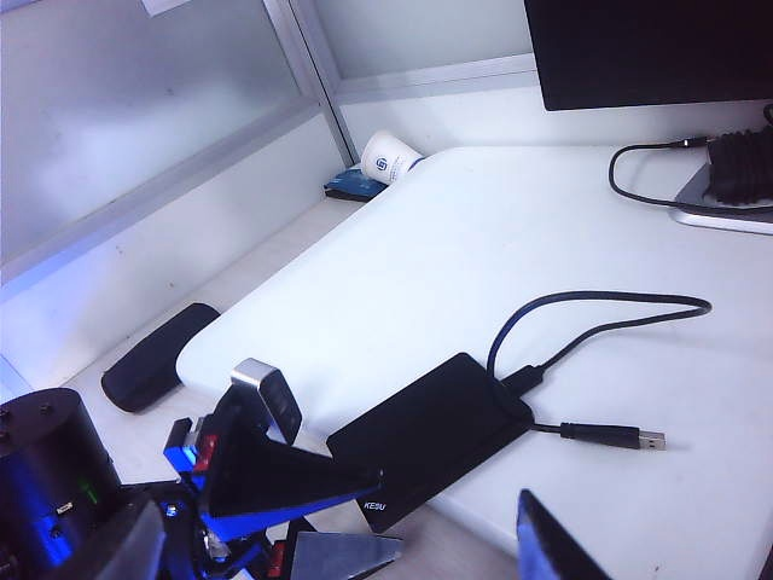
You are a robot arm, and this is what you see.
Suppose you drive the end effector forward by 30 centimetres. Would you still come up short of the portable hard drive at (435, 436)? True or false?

false

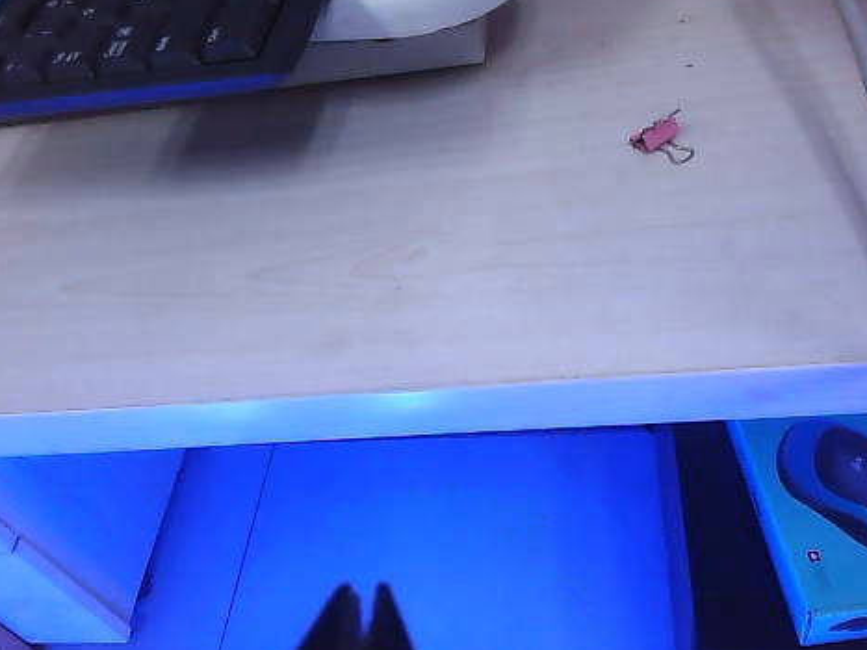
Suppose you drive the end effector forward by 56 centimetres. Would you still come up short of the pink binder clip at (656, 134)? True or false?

false

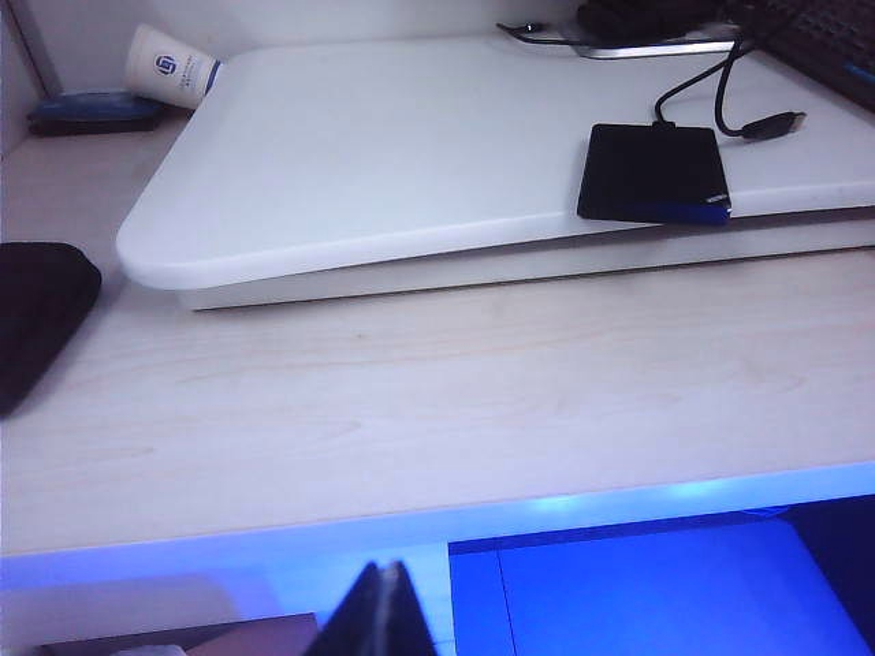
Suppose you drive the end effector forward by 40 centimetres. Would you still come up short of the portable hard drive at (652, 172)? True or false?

false

